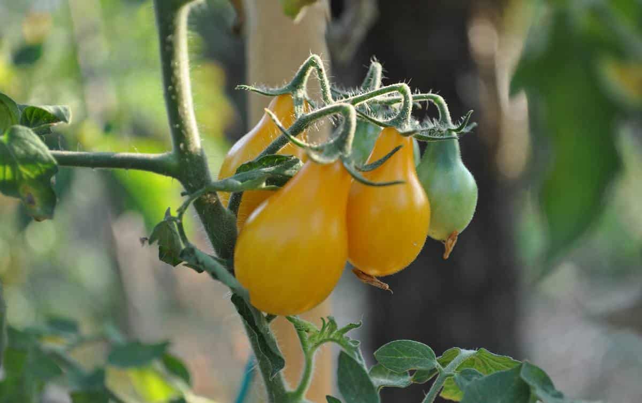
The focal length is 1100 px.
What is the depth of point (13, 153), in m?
0.317
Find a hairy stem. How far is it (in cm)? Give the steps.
Pixel: (120, 160)
Edges: (53, 157), (176, 164)
Apparent span = √((176 − 53)² + (164 − 157)²) = 123 px
True span ≈ 3.7 cm
Depth = focal length × true span ÷ apparent span = 1100 × 3.7 ÷ 123 = 33.1 cm
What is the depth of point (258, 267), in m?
0.314
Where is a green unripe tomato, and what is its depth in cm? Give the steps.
Pixel: (447, 189)
Edges: (441, 141), (452, 245)
Apparent span = √((452 − 441)² + (245 − 141)²) = 105 px
True span ≈ 3.3 cm
Depth = focal length × true span ÷ apparent span = 1100 × 3.3 ÷ 105 = 34.6 cm
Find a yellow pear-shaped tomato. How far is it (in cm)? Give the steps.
Pixel: (296, 242)
Edges: (264, 311), (333, 162)
Apparent span = √((333 − 264)² + (311 − 162)²) = 164 px
True span ≈ 4.7 cm
Depth = focal length × true span ÷ apparent span = 1100 × 4.7 ÷ 164 = 31.5 cm
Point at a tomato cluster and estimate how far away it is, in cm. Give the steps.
Pixel: (340, 215)
Edges: (236, 244), (473, 181)
Apparent span = √((473 − 236)² + (244 − 181)²) = 245 px
True span ≈ 7.3 cm
Depth = focal length × true span ÷ apparent span = 1100 × 7.3 ÷ 245 = 32.8 cm
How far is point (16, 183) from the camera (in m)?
0.324
